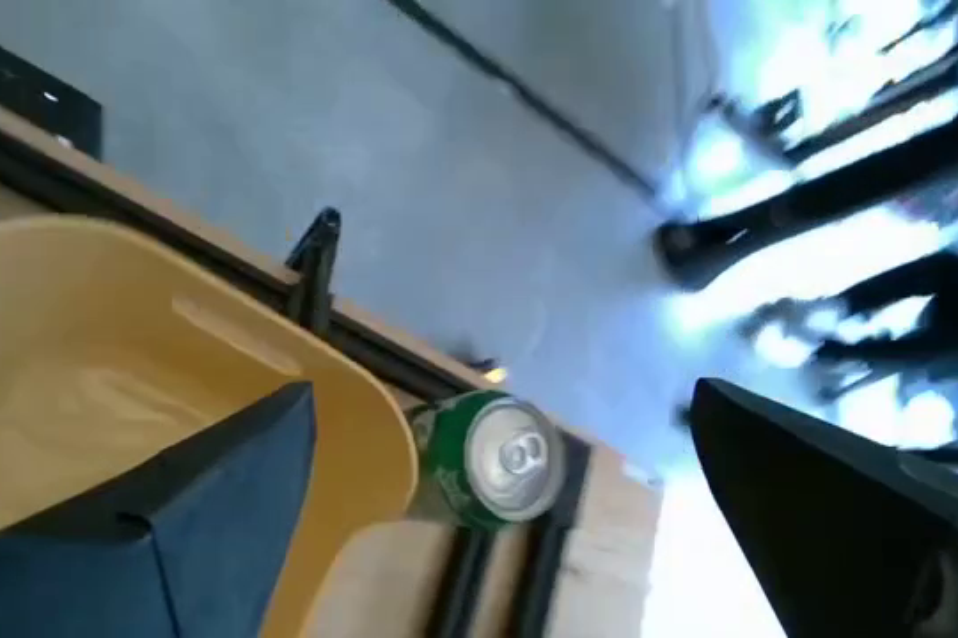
To grasp the yellow bin at (78, 348), the jaws have to slide left.
Projected onto the approach axis, the distance from the fingertips to the can at (488, 442) comes to 0.131 m.
For the jaws to point directly at the can at (488, 442), the camera frame direction is down.
